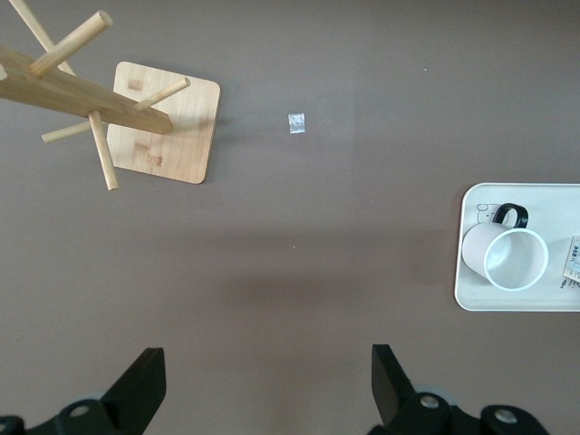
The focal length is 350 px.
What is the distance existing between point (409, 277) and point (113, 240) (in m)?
0.500

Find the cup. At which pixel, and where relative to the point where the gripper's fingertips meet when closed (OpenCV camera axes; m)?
(507, 257), offset (0.374, -0.001, 0.425)

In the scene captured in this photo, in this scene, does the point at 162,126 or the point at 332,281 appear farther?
the point at 332,281

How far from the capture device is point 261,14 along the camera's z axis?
529 mm

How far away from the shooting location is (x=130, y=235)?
58.1cm

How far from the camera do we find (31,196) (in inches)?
22.41

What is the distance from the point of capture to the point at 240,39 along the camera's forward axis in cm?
53.4

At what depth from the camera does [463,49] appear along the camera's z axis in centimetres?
53.8

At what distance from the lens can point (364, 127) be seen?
556 millimetres

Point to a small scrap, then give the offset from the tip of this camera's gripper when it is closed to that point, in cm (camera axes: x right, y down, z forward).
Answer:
[296, 124], offset (1.6, -21.5, 39.0)

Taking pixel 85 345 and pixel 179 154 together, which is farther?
pixel 85 345

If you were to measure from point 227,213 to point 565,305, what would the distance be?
1.984 ft

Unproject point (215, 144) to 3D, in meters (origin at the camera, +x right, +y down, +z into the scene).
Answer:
(-0.124, -0.122, 0.558)

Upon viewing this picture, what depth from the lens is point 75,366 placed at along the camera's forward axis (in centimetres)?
61.8

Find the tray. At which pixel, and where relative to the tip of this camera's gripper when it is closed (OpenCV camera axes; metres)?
(471, 294), offset (0.316, 0.064, 0.433)

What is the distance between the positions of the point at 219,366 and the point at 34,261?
36.1 cm

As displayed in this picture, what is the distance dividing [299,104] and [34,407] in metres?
0.708

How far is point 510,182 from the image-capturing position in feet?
1.875

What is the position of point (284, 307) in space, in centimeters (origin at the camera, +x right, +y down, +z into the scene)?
(-1.5, 14.8, 60.2)

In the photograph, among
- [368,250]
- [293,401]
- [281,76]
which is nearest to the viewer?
[281,76]
